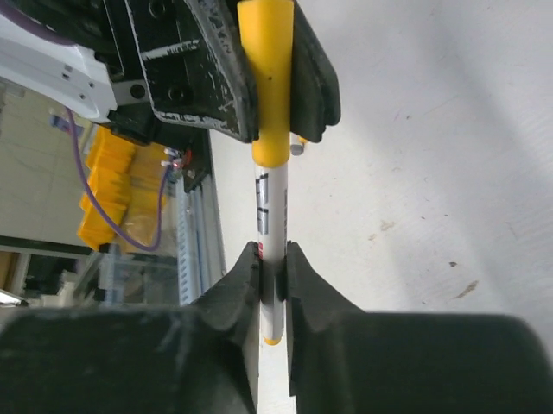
Q1. Compute the depth of point <5, 248> in camera coordinates.
A1. approx. 232.7 centimeters

Q2. Compute the depth of point <475, 103> in camera coordinates.
A2. approx. 20.7 centimeters

Q3. Compute the depth of point <355, 17> in camera coordinates.
A3. approx. 31.1 centimeters

Q4. Compute the depth of point <434, 15> in camera coordinates.
A4. approx. 24.5 centimeters

